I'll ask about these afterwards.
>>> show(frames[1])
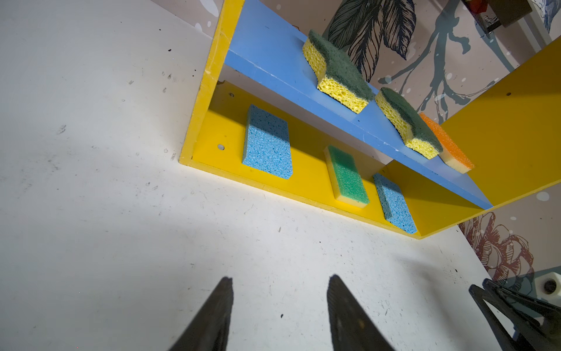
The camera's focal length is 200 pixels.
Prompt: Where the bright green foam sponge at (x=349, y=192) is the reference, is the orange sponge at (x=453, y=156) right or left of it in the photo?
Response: right

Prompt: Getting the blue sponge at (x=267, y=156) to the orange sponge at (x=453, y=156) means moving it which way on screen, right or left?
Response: right

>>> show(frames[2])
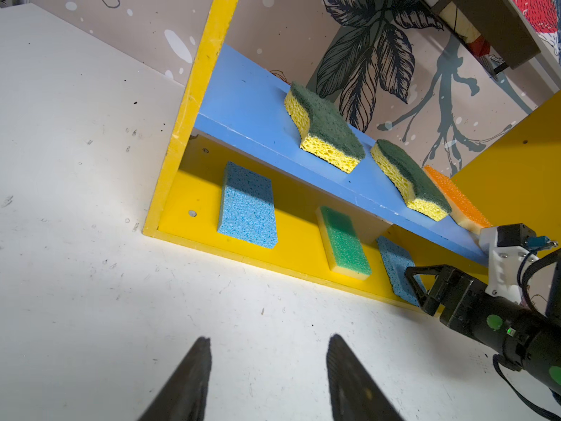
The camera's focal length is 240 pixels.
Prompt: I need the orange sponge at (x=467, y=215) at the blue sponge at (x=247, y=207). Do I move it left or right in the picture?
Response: left

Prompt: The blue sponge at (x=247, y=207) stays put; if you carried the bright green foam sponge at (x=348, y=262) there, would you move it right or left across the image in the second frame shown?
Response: left

